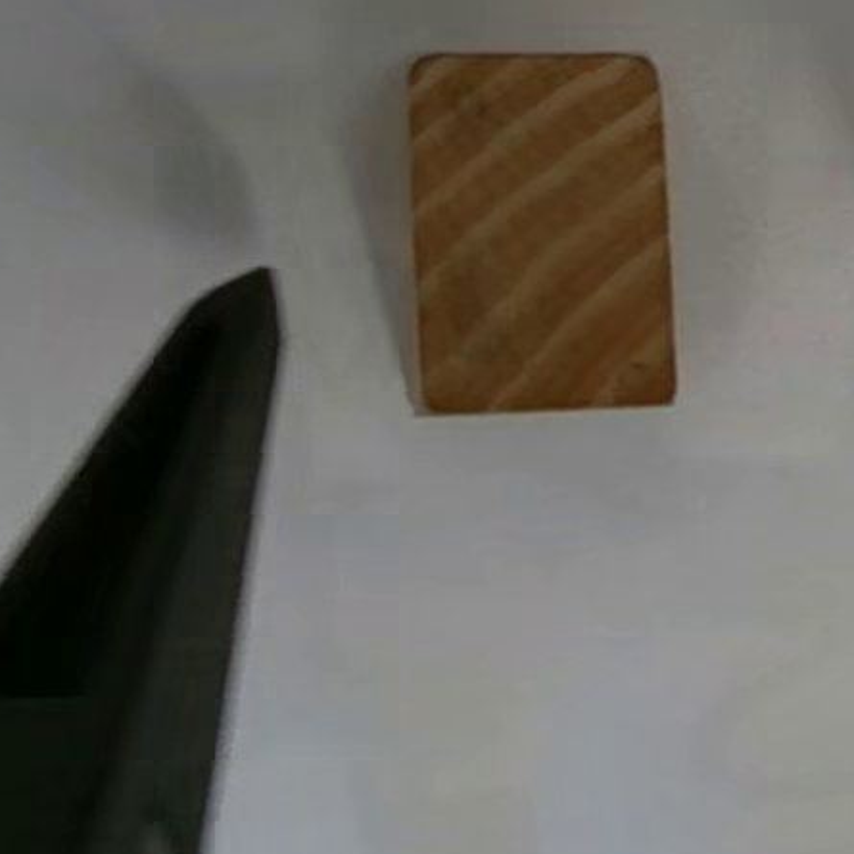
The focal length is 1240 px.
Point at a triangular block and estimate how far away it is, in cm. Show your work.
Position in the image: (542, 231)
Opposite edges: (528, 55), (541, 411)
Apparent size = sqrt((541 - 528)^2 + (411 - 55)^2) = 356 px
Physical size: about 3.5 cm
Distance from the camera = focal length * physical size / apparent size = 1240 * 3.5 / 356 = 12.2 cm
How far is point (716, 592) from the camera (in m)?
0.19
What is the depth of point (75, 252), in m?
0.13
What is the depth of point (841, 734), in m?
0.22
